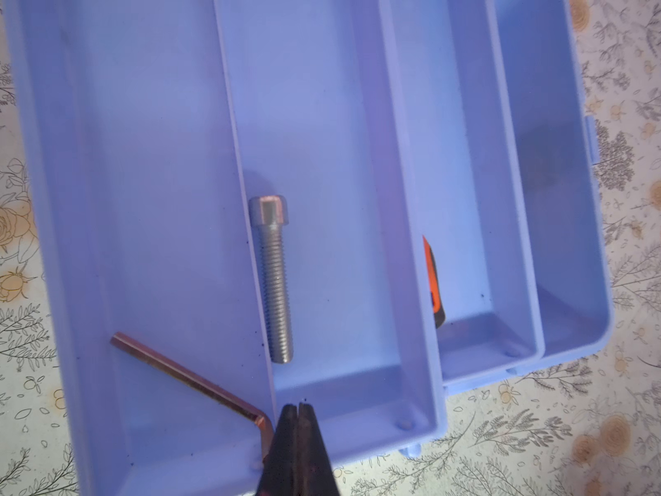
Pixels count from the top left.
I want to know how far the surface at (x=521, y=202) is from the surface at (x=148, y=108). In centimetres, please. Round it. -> 18
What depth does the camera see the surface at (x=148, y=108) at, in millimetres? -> 98
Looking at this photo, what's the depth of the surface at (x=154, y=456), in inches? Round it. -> 4
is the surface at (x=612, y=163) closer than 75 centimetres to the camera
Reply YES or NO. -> YES
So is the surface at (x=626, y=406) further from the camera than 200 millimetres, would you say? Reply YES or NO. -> YES
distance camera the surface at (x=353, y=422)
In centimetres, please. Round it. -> 11
